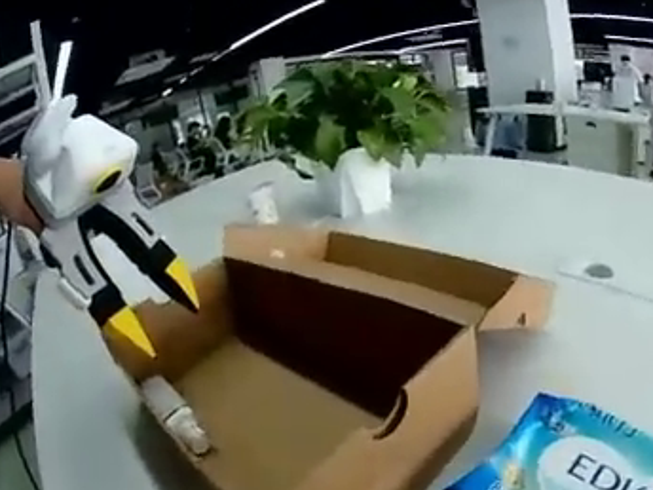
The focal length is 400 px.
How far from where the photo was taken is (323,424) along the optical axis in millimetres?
278

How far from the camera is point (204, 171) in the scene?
19.108 ft

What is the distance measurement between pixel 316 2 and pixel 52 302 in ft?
18.090

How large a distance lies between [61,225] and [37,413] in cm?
32.2

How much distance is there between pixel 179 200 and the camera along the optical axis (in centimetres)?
155.6

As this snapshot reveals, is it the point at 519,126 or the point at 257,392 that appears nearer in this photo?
the point at 257,392

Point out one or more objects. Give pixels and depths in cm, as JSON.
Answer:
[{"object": "box", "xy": [156, 308], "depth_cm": 37.2}, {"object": "cup", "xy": [262, 202], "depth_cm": 80.7}, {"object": "potted plant", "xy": [342, 122], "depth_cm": 65.6}]

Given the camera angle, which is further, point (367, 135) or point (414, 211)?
point (414, 211)

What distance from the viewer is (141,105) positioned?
18.680 feet

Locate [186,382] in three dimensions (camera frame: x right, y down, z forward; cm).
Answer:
(-14.3, 13.1, 37.1)

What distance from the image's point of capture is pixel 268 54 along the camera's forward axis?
5.904m

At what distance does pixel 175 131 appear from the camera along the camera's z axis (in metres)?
5.996

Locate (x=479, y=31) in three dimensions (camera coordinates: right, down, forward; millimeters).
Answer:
(2126, -3395, 5194)

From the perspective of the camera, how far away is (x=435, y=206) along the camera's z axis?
72.8 cm

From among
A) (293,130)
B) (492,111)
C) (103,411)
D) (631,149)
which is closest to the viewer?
(103,411)

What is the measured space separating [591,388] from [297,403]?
0.788 feet

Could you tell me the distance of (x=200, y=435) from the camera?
0.881 feet

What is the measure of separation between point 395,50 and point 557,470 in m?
6.715
